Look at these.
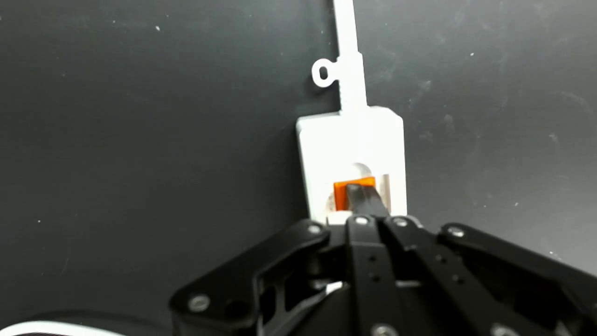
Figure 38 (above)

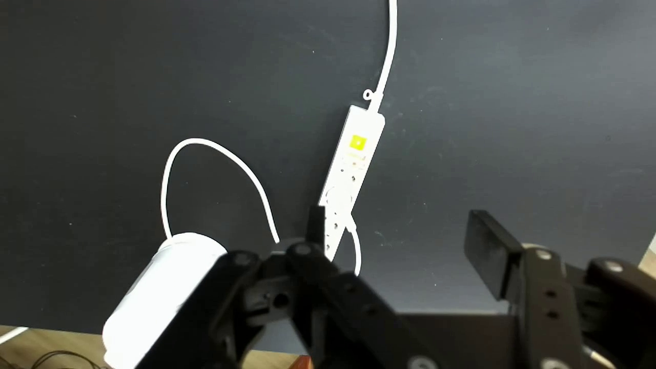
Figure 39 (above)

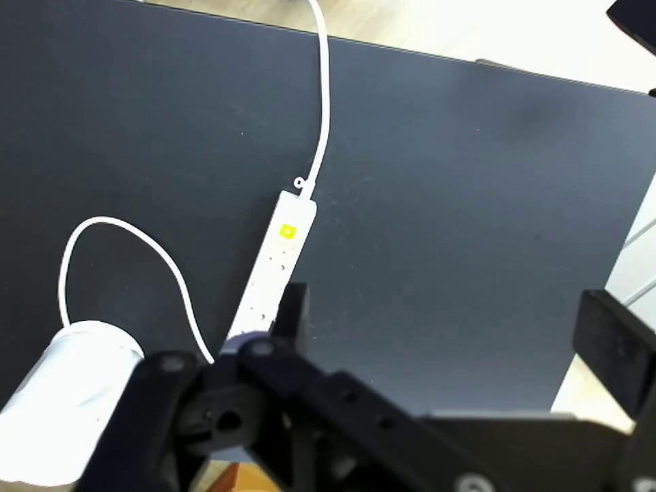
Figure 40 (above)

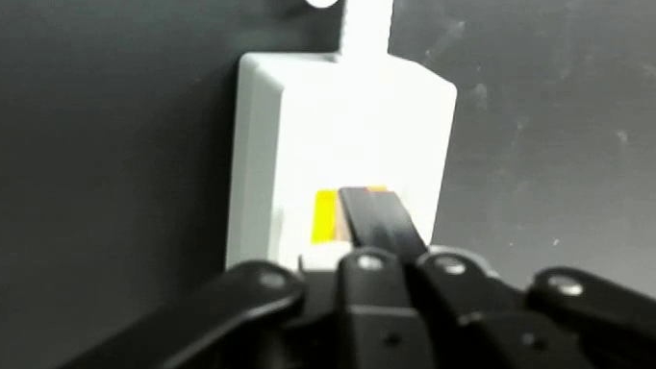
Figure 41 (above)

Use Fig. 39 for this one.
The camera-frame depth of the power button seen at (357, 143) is 52.0 cm.
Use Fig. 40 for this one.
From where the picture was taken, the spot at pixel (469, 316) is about 75.8 cm away.
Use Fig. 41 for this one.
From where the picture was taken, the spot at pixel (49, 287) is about 20.8 cm away.
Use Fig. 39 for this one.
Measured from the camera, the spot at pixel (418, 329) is 8.9 cm away.
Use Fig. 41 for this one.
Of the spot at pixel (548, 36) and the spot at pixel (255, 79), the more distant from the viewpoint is the spot at pixel (548, 36).
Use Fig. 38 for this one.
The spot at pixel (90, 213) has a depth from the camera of 21.0 cm.
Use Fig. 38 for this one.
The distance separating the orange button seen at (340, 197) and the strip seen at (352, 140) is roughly 2.9 cm.
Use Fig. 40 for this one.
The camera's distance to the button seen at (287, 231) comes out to 65.6 cm.
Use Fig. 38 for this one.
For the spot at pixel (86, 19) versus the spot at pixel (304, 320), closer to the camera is the spot at pixel (304, 320).
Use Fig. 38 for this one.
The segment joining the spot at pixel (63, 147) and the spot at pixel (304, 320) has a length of 18.4 cm.
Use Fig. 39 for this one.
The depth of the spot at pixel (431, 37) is 49.0 cm.
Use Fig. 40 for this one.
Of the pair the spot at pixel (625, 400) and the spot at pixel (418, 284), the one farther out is the spot at pixel (418, 284).
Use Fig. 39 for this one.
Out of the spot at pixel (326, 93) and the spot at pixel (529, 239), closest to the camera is the spot at pixel (326, 93).
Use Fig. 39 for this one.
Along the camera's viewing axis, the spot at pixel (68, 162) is 58.9 cm out.
